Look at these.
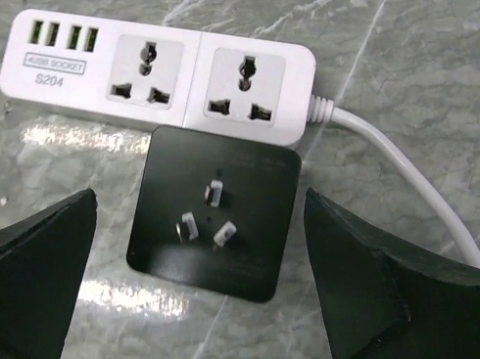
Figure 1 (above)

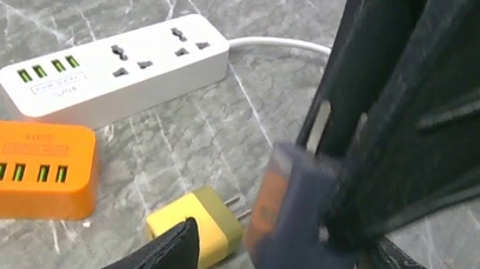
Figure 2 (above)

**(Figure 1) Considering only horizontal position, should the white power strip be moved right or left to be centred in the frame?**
right

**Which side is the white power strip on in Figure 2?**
left

